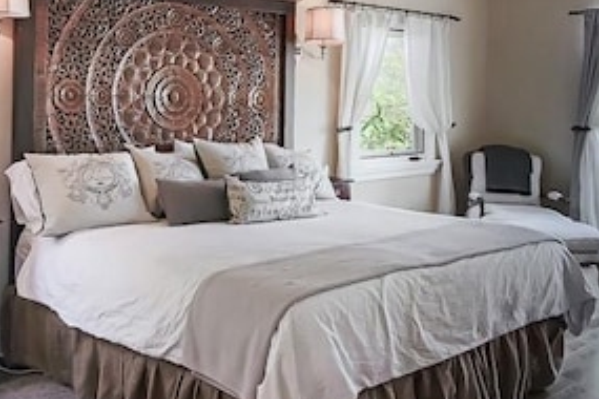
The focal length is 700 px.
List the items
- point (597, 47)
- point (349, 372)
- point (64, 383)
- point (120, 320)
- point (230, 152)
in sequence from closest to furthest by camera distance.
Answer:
point (349, 372)
point (120, 320)
point (64, 383)
point (230, 152)
point (597, 47)

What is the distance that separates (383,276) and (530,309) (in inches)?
34.8

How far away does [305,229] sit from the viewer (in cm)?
332

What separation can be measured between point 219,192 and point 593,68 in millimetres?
3515

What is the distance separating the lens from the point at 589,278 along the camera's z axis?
203 inches

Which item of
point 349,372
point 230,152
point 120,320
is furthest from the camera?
point 230,152

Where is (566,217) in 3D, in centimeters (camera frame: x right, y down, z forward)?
(207, 12, 541)

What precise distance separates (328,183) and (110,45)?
156 centimetres

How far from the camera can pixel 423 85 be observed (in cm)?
569

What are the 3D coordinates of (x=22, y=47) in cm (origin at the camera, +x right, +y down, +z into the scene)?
(-140, -78, 350)

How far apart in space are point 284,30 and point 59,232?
2153 mm

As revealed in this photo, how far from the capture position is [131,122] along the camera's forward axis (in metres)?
3.98

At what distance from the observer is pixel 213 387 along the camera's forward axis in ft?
8.07

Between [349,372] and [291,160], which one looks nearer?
[349,372]

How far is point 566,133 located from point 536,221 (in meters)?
1.22

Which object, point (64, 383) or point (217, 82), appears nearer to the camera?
point (64, 383)

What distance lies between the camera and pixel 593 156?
5557 mm

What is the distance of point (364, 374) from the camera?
2355mm

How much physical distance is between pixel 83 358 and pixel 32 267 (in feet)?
1.83

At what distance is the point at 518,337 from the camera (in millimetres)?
3036

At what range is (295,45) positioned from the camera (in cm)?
477

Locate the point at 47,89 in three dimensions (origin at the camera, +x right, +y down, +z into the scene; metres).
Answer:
(-1.31, -0.58, 3.62)

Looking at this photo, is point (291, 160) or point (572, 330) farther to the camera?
point (291, 160)
